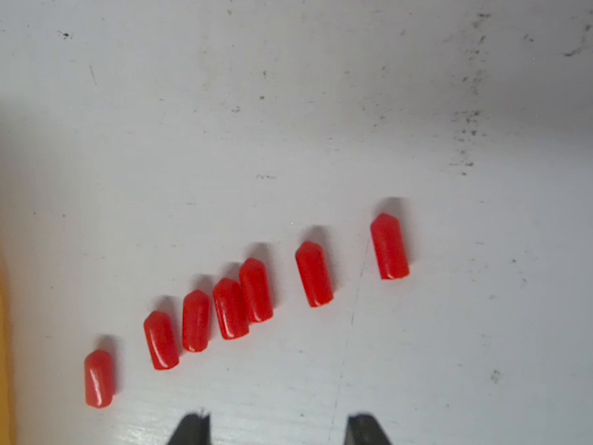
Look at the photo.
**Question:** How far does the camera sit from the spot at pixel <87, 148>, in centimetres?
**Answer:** Roughly 20.8 cm.

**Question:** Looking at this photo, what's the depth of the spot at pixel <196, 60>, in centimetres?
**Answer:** Roughly 19.6 cm.

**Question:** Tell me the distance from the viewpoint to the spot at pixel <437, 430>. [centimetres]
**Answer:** Roughly 19.5 cm.

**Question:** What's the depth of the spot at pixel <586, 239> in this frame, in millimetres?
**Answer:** Roughly 180 mm.

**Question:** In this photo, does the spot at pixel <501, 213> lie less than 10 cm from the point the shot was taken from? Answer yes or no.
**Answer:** No.

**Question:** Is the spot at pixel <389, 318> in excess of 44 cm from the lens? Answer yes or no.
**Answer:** No.

